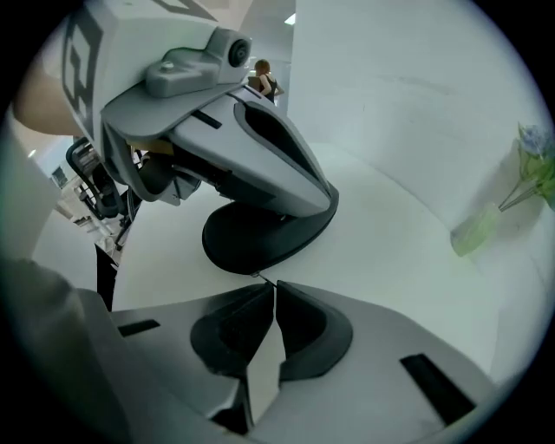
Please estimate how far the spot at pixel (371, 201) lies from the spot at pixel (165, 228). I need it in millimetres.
350 mm
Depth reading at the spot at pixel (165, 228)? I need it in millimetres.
151 mm
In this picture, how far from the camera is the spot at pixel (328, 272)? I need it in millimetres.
130 mm
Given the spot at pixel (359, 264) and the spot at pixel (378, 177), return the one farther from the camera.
the spot at pixel (378, 177)
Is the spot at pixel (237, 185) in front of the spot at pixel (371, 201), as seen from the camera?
yes
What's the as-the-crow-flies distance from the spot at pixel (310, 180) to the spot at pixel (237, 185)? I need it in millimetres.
55 mm
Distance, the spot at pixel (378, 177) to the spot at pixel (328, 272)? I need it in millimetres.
325 mm
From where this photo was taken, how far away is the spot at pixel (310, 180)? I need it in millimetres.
98 mm
